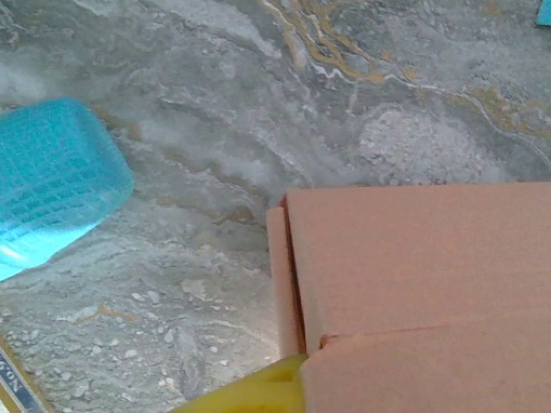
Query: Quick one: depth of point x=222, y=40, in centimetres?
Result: 16.7 centimeters
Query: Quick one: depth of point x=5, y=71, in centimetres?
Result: 15.8 centimeters
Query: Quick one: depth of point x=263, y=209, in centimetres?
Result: 17.1 centimeters
